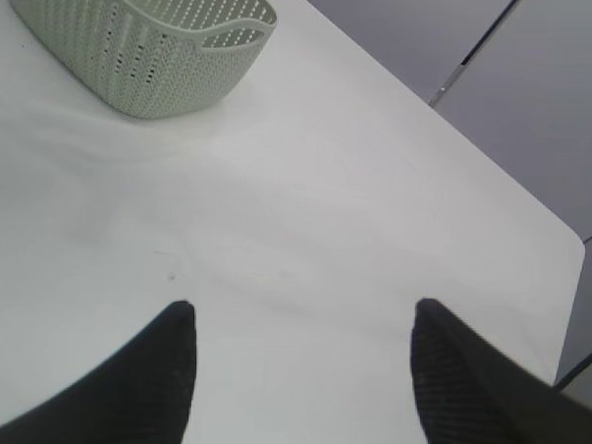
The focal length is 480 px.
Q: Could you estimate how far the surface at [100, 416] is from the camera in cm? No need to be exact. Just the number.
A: 7
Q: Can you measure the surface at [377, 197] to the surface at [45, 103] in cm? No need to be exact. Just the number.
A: 29
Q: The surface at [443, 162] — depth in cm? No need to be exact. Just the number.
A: 59
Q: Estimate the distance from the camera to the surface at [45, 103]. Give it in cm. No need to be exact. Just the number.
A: 34
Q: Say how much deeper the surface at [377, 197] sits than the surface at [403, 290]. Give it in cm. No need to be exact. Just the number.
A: 7
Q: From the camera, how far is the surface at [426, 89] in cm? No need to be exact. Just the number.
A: 80
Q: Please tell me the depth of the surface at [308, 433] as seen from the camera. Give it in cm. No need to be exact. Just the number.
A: 28
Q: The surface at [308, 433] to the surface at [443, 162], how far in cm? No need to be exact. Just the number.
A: 41
